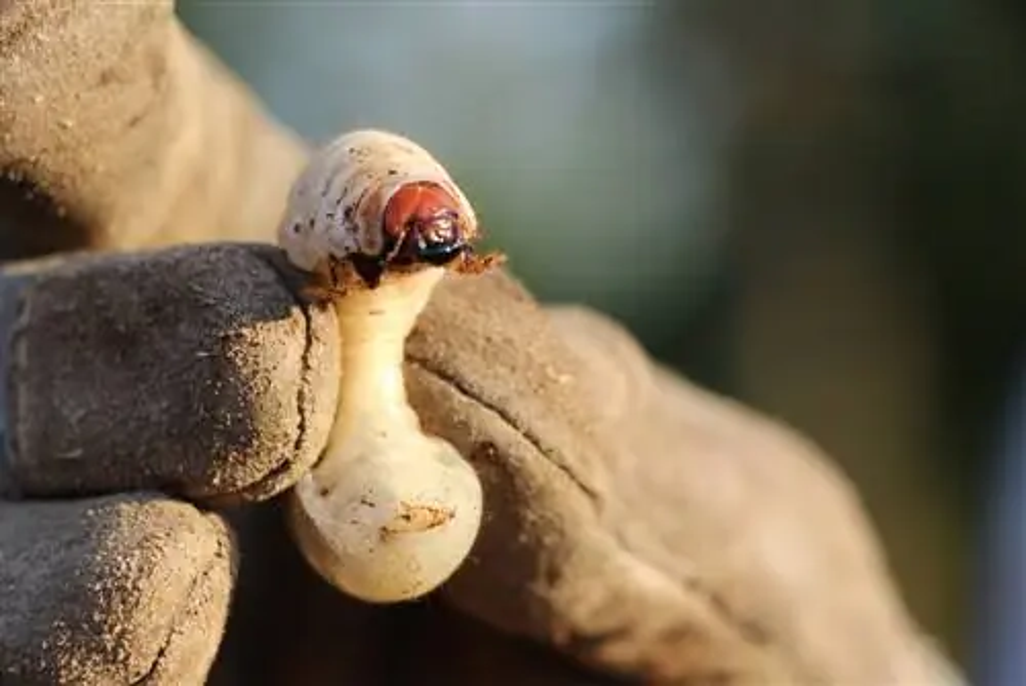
Question: Need to know how long the curled grub body at (378, 300) is before moving on.
Answer: That's around 1.7 inches.

Question: At what distance from the camera does the curled grub body at (378, 300) appear?
Answer: I'd estimate 10.2 inches.

